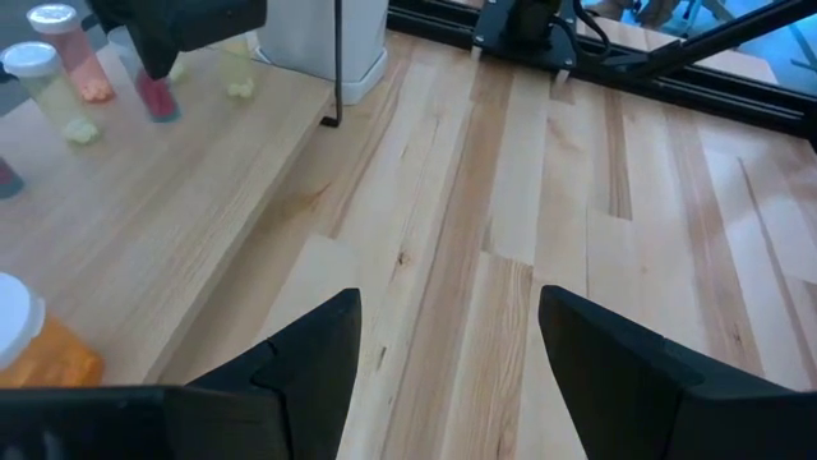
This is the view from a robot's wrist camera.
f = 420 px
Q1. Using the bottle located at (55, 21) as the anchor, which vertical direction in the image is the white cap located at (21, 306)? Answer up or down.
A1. down

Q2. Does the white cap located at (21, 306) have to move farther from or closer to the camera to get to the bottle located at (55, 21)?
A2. farther

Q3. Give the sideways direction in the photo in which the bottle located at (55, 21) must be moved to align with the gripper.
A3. right

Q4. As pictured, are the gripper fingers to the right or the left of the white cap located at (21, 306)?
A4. right

